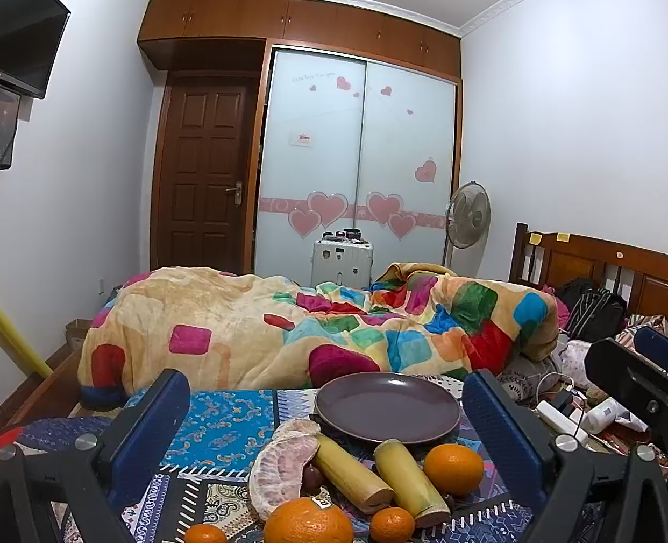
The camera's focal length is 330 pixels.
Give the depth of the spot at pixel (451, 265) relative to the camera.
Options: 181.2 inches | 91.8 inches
91.8 inches
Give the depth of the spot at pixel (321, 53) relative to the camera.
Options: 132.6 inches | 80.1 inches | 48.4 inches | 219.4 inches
80.1 inches
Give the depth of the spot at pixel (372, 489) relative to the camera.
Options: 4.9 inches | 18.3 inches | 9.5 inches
9.5 inches
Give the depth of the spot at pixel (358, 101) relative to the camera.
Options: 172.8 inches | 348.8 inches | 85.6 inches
85.6 inches
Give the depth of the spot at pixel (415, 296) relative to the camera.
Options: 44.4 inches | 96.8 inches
44.4 inches
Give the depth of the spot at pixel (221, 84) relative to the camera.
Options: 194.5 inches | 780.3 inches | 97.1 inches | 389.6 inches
97.1 inches
